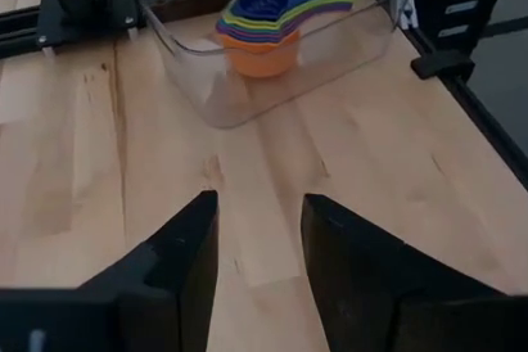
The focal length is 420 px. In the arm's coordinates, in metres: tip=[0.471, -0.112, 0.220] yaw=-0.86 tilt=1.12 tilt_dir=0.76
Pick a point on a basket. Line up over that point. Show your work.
Basket: at (329, 61)
Going straight down, the gripper lands: below the picture
Gap right in the picture ≈ 0.081 m
Gap up in the picture ≈ 0.315 m
Picture right, in the arm's axes = (cos(yaw), sin(yaw)) = (cos(-0.86), sin(-0.86)) = (0.652, -0.758)
Picture up, in the arm's axes = (-sin(yaw), cos(yaw)) = (0.758, 0.652)
Move = gap right × picture right + gap up × picture up = 0.081 × (0.652, -0.758) + 0.315 × (0.758, 0.652) = (0.292, 0.144) m
Target = tip + move = (0.471, -0.112) + (0.292, 0.144) = (0.763, 0.032) m
Distance to move = √(0.292² + 0.144²) = 0.326 m
Lined up already (within 0.02 m)? 0.326 ≥ 0.02, so no
